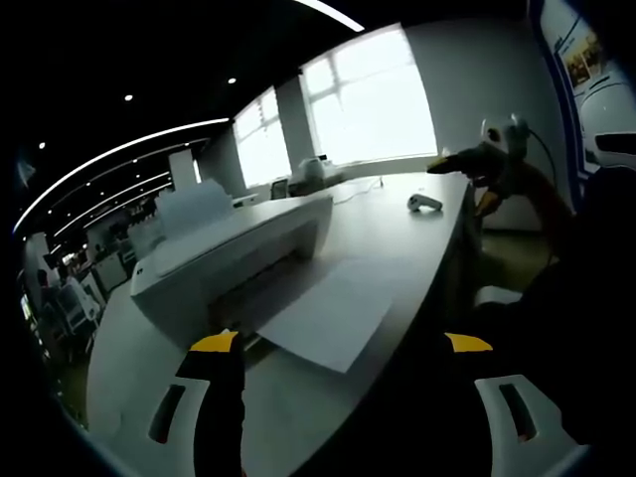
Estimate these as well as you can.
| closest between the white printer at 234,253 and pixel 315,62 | The white printer at 234,253. |
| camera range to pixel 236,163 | 4.63 m. |
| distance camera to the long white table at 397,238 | 0.52 m. |
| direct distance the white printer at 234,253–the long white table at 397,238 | 0.39 m. |
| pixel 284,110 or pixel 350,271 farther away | Pixel 284,110. |
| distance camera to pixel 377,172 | 2.56 m. |
